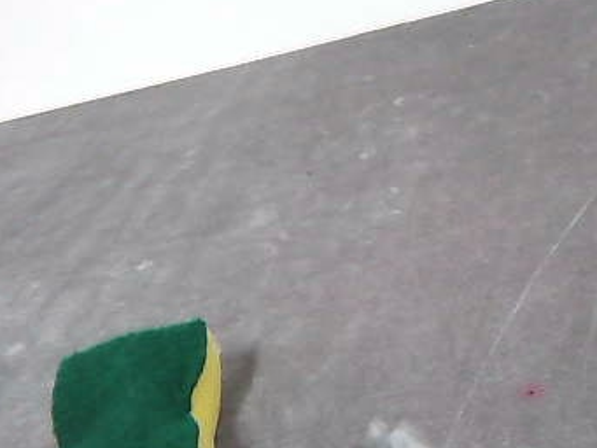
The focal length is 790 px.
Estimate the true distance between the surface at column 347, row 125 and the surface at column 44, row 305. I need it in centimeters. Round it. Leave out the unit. 24
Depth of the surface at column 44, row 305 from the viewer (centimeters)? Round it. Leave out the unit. 48
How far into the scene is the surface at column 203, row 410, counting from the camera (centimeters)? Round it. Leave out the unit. 32
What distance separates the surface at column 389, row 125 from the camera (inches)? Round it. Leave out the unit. 22
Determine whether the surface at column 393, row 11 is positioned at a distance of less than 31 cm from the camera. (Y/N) N
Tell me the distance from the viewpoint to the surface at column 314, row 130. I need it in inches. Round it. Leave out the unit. 23
